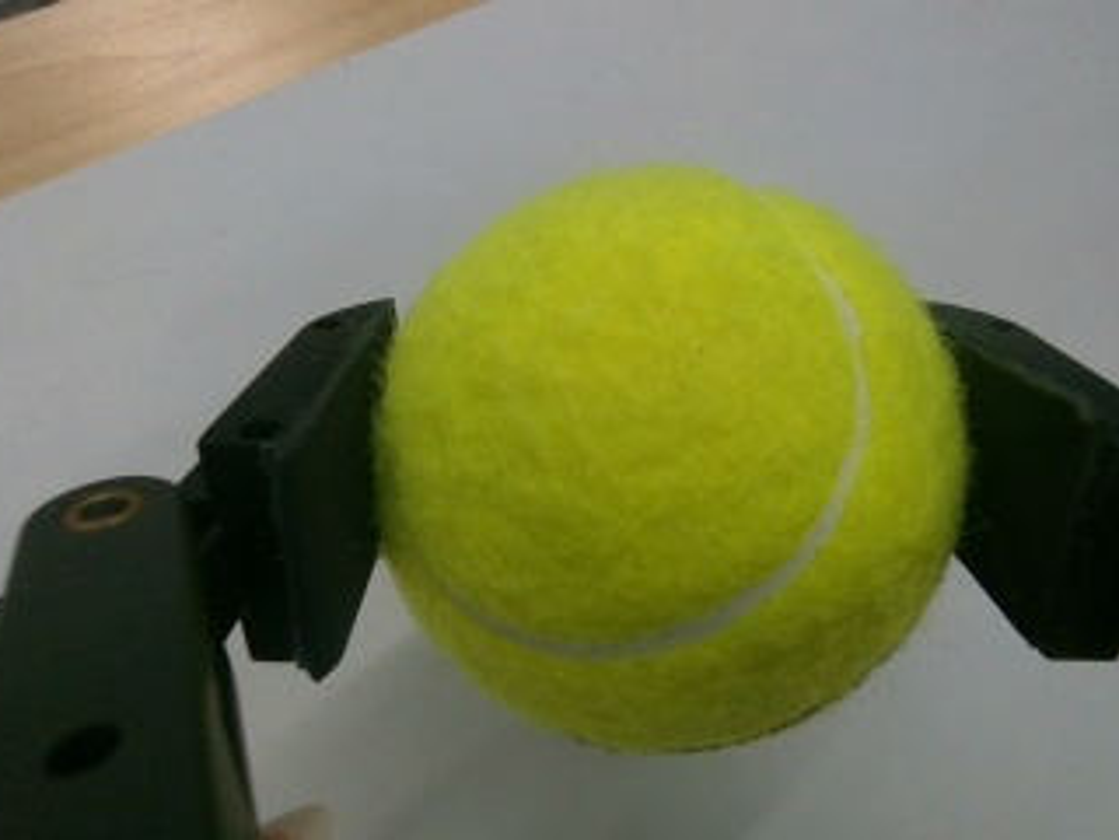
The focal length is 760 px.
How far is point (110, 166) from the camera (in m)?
0.198
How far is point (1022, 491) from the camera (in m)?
0.087
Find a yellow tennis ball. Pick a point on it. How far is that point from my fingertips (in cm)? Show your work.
Where the fingertips would meet: pixel (637, 387), depth ≈ 10.8 cm
Yellow tennis ball: pixel (673, 432), depth ≈ 7.2 cm
Ahead = object depth - fingertip depth = 7.2 - 10.8 = -3.6 cm
Right of the fingertips ≈ 0.2 cm
Down from the fingertips ≈ 0.6 cm
Straight-line distance = √(ahead² + right² + down²) = √((-3.6)² + 0.2² + 0.6²) = 3.7 cm
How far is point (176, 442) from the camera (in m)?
0.164
